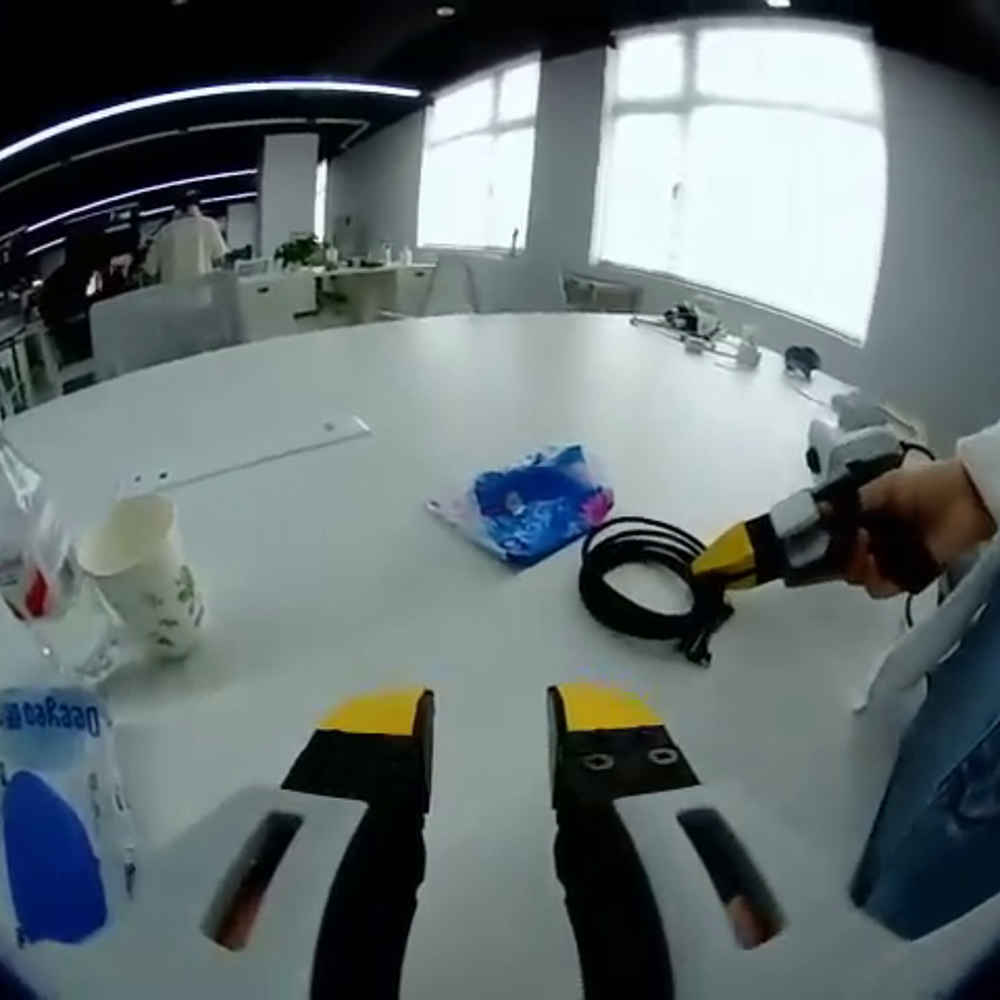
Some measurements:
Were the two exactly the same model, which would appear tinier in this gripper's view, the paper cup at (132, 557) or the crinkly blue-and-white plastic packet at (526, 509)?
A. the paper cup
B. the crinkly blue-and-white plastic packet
B
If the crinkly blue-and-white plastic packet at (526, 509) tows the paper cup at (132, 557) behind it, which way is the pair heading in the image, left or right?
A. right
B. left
A
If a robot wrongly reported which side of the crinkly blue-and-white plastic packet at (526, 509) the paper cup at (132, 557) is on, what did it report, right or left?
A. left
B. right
B
